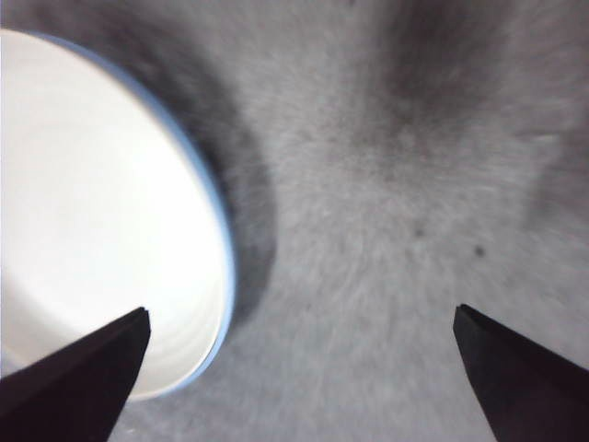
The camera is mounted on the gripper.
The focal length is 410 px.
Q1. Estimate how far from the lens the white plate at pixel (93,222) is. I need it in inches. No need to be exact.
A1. Approx. 9 inches.

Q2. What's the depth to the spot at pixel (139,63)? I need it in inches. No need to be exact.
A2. Approx. 8 inches.

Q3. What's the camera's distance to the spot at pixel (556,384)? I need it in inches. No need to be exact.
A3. Approx. 3 inches.

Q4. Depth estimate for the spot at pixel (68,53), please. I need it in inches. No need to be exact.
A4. Approx. 7 inches.

